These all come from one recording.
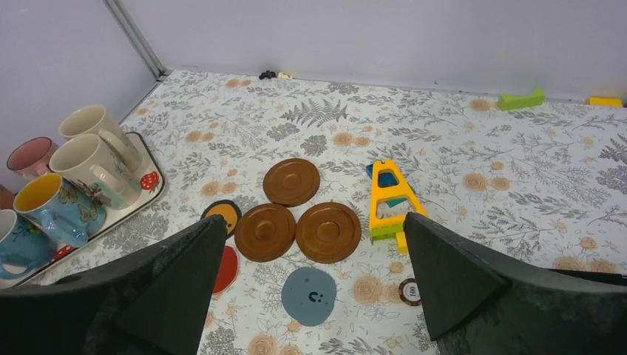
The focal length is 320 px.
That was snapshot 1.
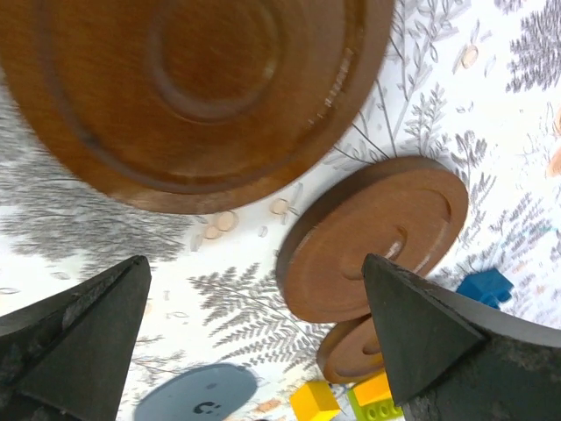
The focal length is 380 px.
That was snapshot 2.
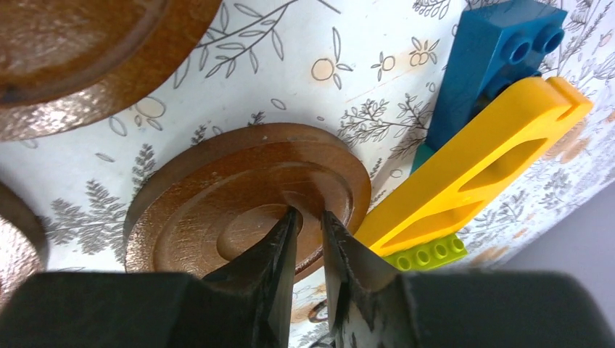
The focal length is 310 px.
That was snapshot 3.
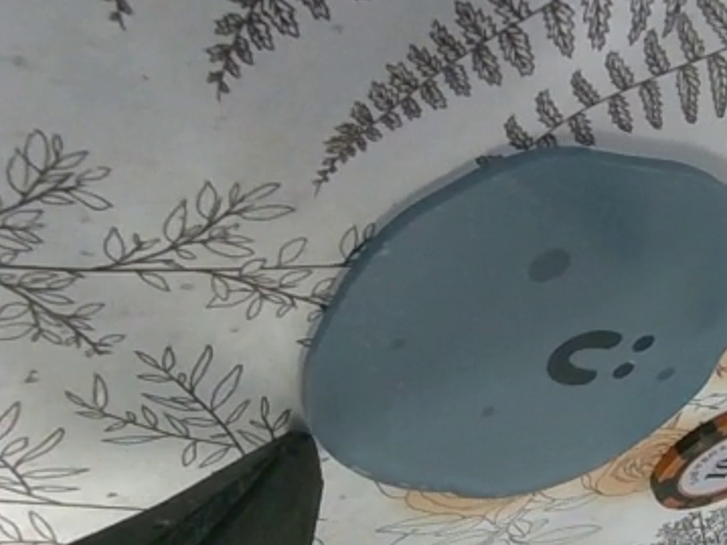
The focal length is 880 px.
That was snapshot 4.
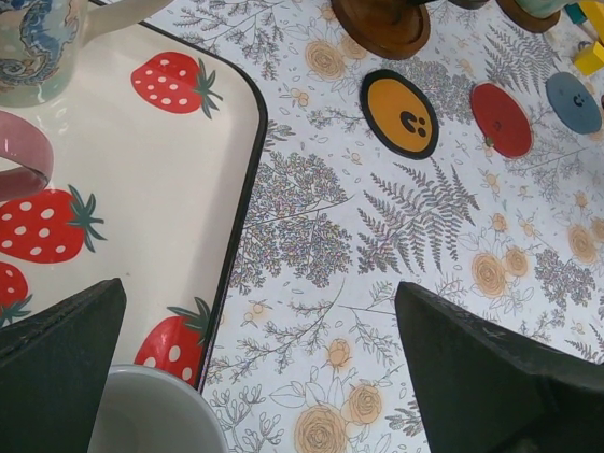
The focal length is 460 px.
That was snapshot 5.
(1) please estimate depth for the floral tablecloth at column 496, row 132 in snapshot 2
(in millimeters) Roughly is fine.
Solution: 194 mm
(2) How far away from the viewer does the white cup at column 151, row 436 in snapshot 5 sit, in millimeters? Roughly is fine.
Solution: 220 mm
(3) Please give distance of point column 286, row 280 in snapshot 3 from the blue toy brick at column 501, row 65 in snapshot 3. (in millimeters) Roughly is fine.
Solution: 109 mm
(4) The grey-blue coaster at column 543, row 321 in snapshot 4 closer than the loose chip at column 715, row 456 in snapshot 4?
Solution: yep
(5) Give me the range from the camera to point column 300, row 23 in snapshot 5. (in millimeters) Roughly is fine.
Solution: 410 mm
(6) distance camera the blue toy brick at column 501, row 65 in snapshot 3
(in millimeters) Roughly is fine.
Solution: 115 mm
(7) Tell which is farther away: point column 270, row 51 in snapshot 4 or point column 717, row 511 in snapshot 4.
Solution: point column 717, row 511 in snapshot 4
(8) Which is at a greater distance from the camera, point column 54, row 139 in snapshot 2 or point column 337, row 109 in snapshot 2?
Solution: point column 337, row 109 in snapshot 2
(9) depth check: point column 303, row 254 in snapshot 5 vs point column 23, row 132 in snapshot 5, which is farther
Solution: point column 303, row 254 in snapshot 5
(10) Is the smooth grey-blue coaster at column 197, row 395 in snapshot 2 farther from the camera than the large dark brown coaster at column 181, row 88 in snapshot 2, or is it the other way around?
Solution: the smooth grey-blue coaster
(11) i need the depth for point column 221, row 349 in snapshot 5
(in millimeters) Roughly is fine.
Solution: 290 mm
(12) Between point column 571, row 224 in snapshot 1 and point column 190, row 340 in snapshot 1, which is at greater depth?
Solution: point column 571, row 224 in snapshot 1
